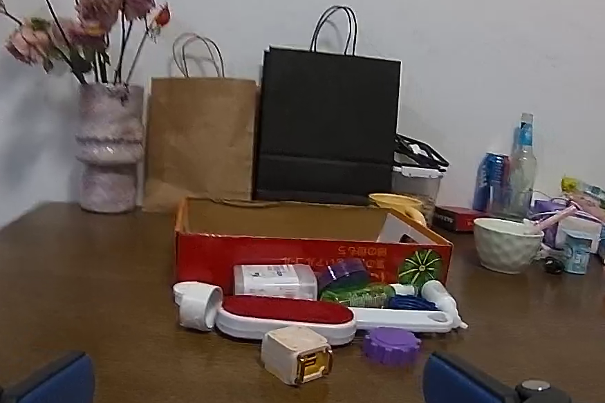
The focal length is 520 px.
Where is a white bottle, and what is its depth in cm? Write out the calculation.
Position in the image: (274, 278)
Opposite edges: (234, 282), (316, 282)
Size in pixels = 316 − 234 = 82 px
Physical size ≈ 8.3 cm
Distance = focal length × physical size ÷ size in pixels = 520 × 8.3 ÷ 82 = 52.6 cm
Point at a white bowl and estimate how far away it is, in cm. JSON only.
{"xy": [507, 244], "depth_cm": 72.0}
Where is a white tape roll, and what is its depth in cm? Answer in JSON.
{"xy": [198, 303], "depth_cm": 46.7}
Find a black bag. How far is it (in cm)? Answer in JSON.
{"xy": [328, 126], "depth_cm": 92.8}
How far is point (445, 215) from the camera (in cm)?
101.9
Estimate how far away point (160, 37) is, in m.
0.971
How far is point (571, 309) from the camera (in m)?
0.599
